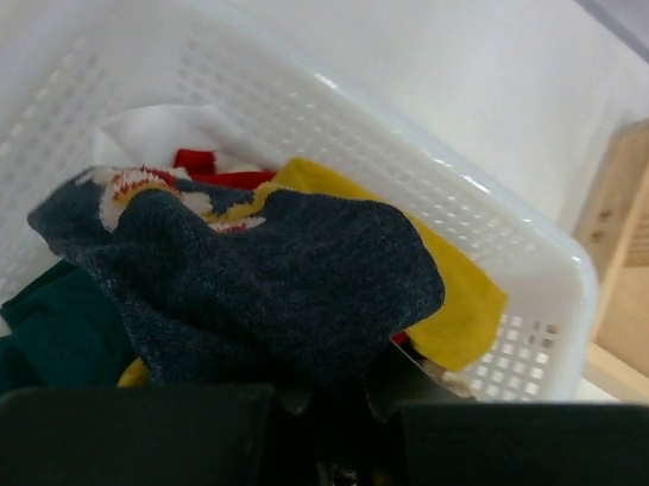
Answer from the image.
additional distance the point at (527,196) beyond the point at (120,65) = 15.1 centimetres
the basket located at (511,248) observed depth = 30.4 centimetres
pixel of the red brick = Not visible
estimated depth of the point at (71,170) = 26.8 centimetres
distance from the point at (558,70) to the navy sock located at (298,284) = 44.8 centimetres
